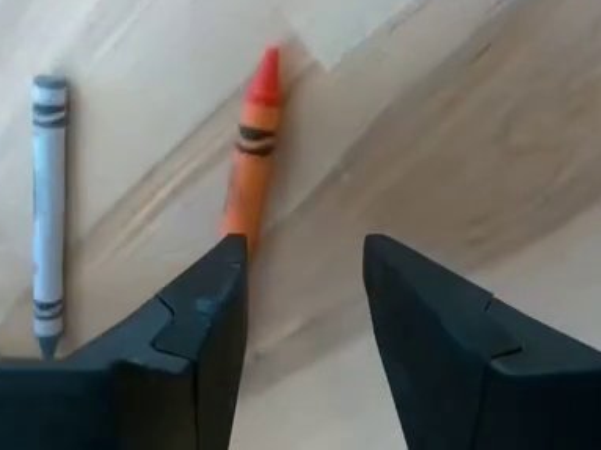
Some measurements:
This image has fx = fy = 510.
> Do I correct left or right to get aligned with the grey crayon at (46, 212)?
left
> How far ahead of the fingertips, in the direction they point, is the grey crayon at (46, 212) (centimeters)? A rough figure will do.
~4 cm
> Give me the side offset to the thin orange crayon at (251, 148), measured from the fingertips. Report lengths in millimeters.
left 14 mm
